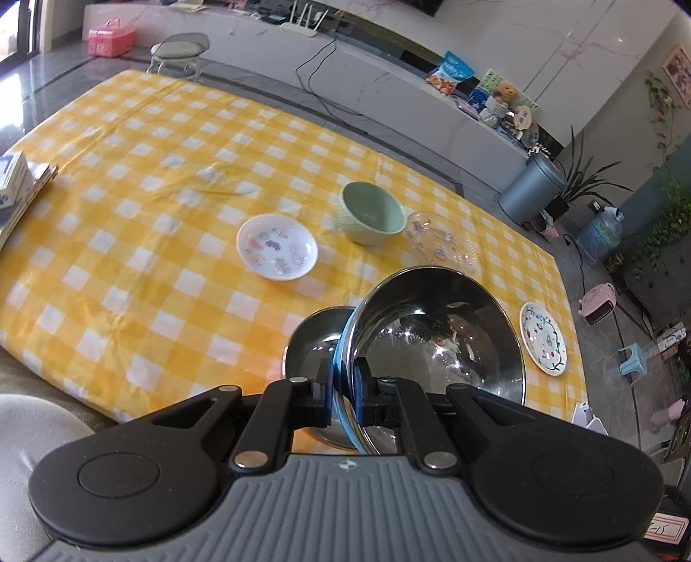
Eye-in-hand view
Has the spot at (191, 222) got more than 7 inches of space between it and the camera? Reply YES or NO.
YES
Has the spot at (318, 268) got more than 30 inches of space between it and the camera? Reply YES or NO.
NO
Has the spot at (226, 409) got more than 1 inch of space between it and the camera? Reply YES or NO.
YES
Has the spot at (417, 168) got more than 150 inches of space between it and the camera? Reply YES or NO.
NO
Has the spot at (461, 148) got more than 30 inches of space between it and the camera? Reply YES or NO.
YES
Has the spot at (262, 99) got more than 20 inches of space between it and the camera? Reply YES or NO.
YES
